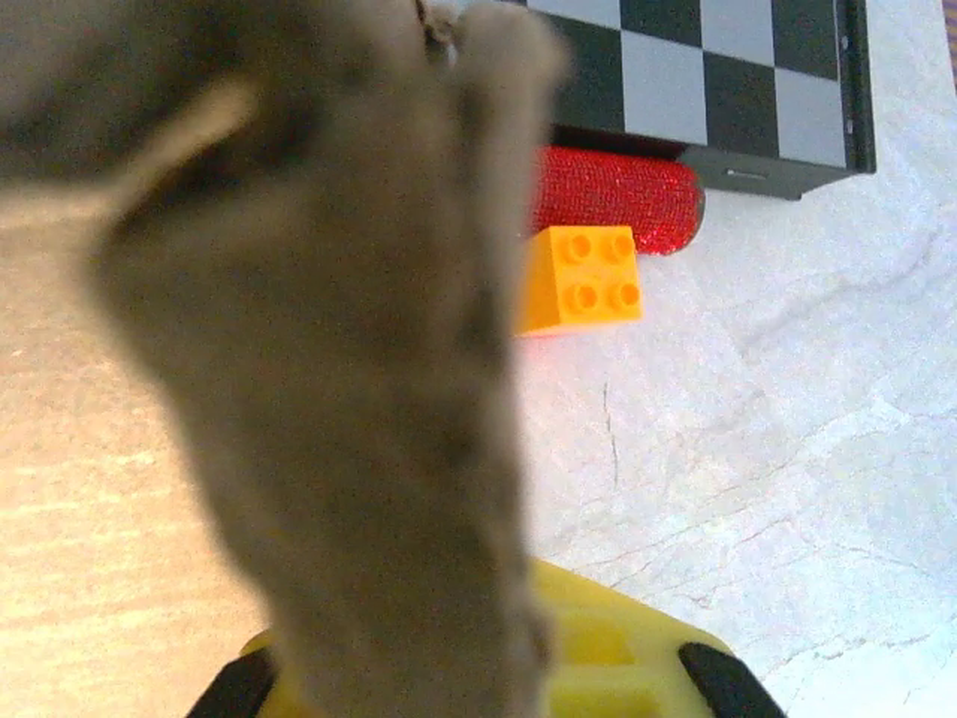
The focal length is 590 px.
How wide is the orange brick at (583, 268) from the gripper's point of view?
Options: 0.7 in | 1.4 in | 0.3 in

1.4 in

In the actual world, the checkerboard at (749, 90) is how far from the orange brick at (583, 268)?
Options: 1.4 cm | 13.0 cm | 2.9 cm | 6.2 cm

13.0 cm

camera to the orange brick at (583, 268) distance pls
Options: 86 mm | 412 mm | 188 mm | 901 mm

188 mm

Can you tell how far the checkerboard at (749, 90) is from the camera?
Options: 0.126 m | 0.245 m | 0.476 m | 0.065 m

0.245 m

